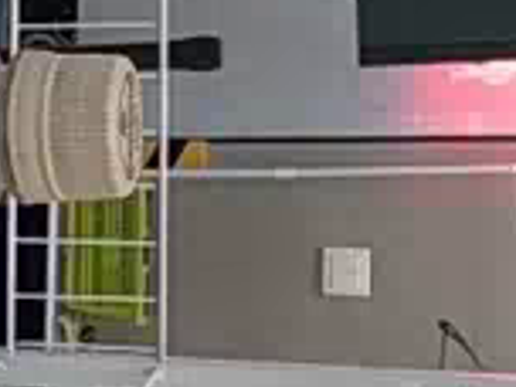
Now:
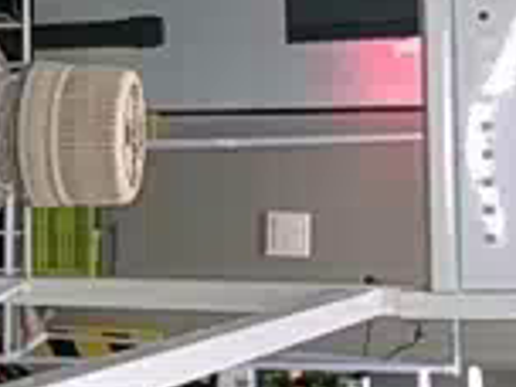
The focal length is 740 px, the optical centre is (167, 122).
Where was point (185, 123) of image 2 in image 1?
[238, 152]
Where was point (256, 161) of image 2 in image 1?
[311, 192]
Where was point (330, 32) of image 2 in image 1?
[406, 54]
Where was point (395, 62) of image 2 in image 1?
[453, 89]
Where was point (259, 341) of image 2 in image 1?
out of view
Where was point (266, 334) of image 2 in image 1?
out of view
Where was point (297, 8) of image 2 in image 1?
[370, 28]
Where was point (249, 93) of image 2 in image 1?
[304, 120]
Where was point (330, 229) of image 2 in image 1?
[392, 267]
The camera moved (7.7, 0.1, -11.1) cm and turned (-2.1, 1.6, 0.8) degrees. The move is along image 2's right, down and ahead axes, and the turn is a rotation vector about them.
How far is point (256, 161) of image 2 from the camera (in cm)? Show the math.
In image 1: (311, 192)
Lens distortion: small
Without the rotation = (311, 192) rotated by (2.1, -1.6, -0.8) degrees = (290, 163)
Disparity in x = 290 − 256 = 34 px
Pixels from centre = 290 − 167 = 123 px
Depth = (focal length × move right − pixels from centre × move ahead) ÷ disparity = (740 × 7.7 − 123 × (-11.1)) ÷ 34 = (5698 − (-1365.3)) ÷ 34 = 7063.3 ÷ 34 = 207.7 cm
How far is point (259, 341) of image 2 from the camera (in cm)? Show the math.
In image 1: out of view, so can't triangulate
Estimated depth ≈ 33.1 cm
